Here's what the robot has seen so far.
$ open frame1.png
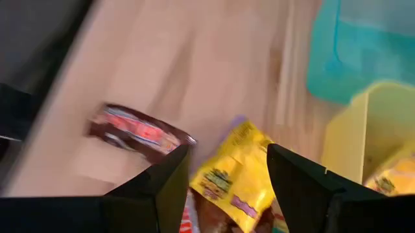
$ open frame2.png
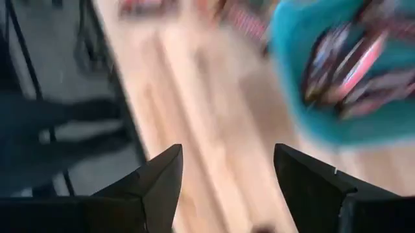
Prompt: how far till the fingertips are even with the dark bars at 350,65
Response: 11.5 centimetres

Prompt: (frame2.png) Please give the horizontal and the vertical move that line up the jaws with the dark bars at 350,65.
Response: right 12.6 centimetres, up 3.1 centimetres

